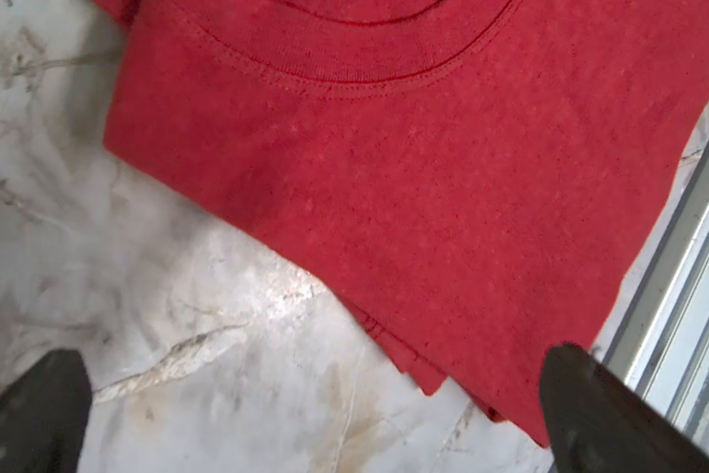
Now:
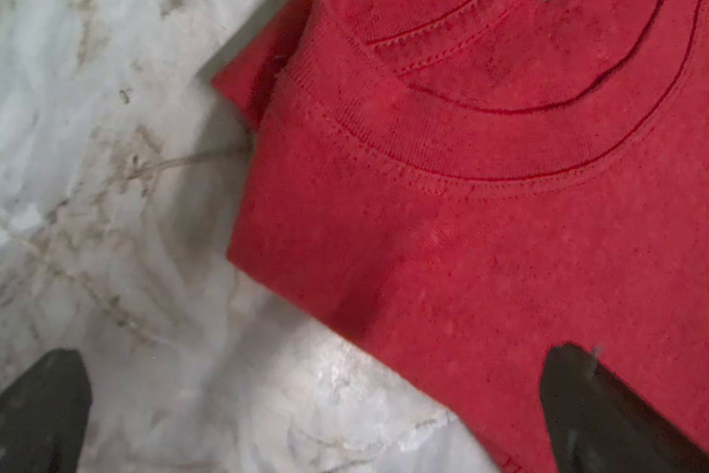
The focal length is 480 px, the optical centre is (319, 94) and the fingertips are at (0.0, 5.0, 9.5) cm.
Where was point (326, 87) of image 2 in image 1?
out of view
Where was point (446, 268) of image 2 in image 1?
[307, 156]
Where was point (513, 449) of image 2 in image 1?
[369, 307]
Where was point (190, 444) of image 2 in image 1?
[75, 309]
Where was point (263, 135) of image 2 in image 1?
[133, 38]
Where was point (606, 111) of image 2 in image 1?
[448, 25]
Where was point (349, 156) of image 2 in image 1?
[214, 59]
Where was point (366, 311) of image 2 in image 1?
[233, 192]
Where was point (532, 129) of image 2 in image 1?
[383, 39]
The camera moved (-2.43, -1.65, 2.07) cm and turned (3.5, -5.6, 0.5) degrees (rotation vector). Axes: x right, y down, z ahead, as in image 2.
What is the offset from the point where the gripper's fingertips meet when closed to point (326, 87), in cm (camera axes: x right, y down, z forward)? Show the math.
Same point in image 1: out of view, so can't triangulate
Estimated depth ~ 12.1 cm
Right of the camera = (x - centre x) * depth / focal length = (326 - 319) * 12.1 / 480 = 0.2 cm
Down from the camera = (y - centre y) * depth / focal length = (87 - 94) * 12.1 / 480 = -0.2 cm
From the fingertips = (right, down, depth) - fingertips = (0.2, -0.2, 12.1) - (0.0, 5.0, 9.5) = (0.2, -5.2, 2.6) cm
Would closing now pinch that exact spot? no
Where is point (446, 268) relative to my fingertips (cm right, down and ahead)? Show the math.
Same point in image 1: (307, 156)
Lens distortion: small
With the camera's turn undone = (307, 156) rotated by (-3.5, 5.6, -0.5) degrees = (355, 186)
Disparity in x = 355 - 446 = -91 px
Pixels from centre = 355 - 319 = 36 px
Depth = (focal length * move right - pixels from centre * move ahead) / disparity = (480 * (-2.43) - 36 * 2.07) / (-91) = (-1166.4 - 74.52) / (-91) = -1240.92 / (-91) = 13.6 cm
Right of the camera ~ 3.6 cm
Down from the camera ~ 4.6 cm
From the fingertips = (right, down, depth) - fingertips = (3.6, 4.6, 13.6) - (0.0, 5.0, 9.5) = (3.6, -0.4, 4.1) cm
Would closing now pinch that exact spot? no
